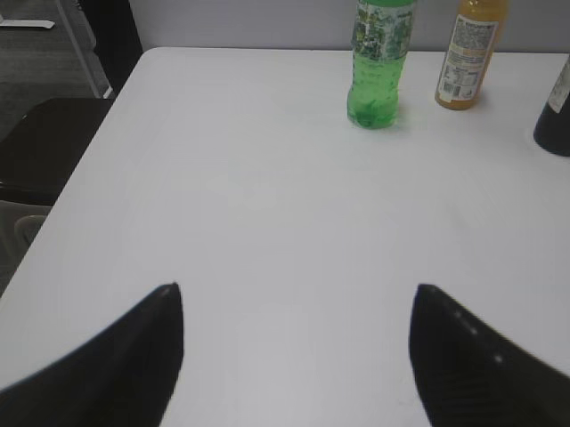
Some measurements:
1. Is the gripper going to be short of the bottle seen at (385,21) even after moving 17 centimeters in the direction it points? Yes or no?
yes
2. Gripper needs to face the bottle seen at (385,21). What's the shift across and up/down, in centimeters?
9.6 right / 8.7 up
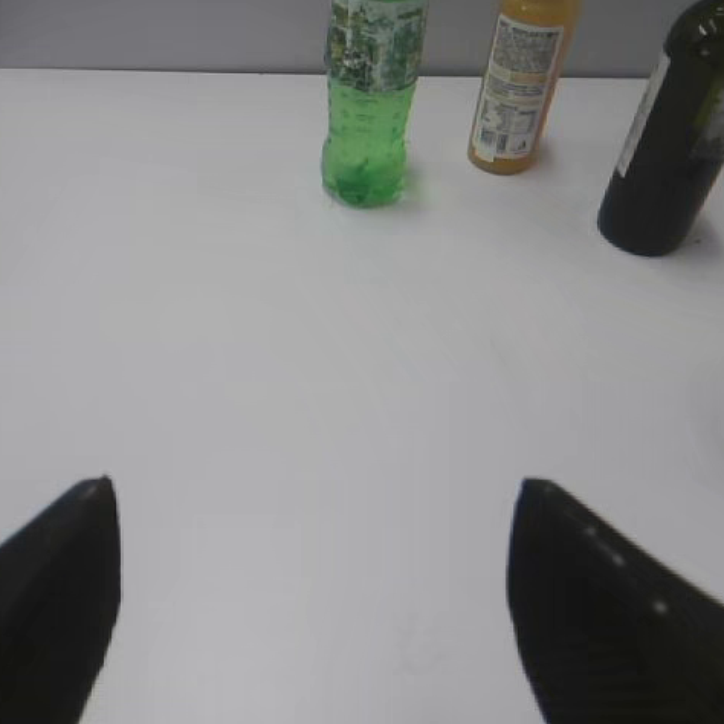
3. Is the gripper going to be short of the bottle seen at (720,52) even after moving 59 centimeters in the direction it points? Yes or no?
no
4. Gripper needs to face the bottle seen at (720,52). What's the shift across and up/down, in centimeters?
22.7 right / 7.3 up
